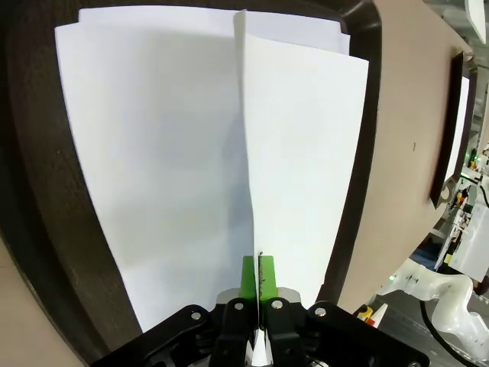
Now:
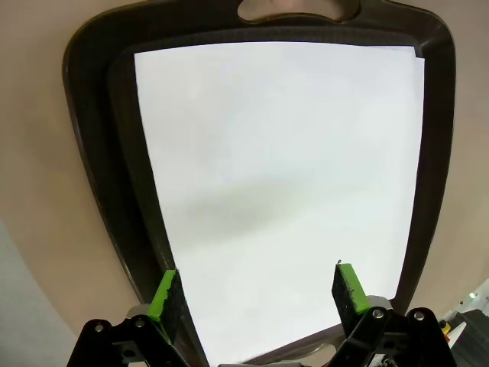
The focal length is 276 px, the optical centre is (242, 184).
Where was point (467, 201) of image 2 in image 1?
[386, 184]
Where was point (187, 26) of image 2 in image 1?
out of view
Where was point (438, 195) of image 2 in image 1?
[364, 175]
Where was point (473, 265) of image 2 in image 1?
[393, 248]
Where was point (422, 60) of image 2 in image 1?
[348, 36]
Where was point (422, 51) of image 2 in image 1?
[347, 27]
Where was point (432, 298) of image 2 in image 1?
[358, 284]
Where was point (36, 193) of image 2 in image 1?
out of view
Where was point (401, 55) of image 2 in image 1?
[326, 29]
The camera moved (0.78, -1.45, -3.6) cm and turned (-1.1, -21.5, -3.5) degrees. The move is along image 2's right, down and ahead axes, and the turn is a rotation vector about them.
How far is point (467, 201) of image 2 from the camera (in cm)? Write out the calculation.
Same point in image 1: (386, 184)
Lens distortion: too large to triangulate
Depth ≈ 29.3 cm
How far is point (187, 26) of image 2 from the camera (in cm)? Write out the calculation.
Same point in image 1: out of view, so can't triangulate
Depth ≈ 14.2 cm
